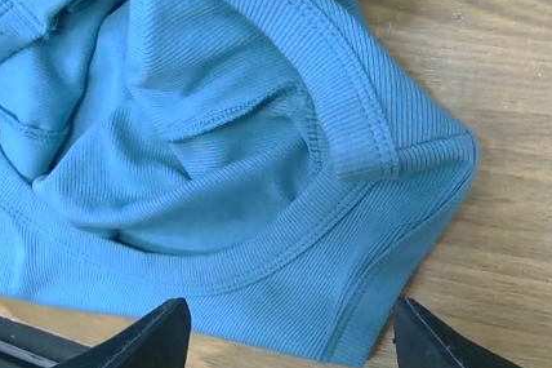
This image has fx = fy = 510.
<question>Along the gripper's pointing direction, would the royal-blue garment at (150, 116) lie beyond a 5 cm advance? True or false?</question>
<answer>True</answer>
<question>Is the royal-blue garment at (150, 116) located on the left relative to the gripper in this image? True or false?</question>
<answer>True</answer>
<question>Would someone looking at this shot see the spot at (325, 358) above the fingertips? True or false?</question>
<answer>False</answer>
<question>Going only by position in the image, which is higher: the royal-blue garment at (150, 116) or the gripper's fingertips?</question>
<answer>The royal-blue garment at (150, 116)</answer>
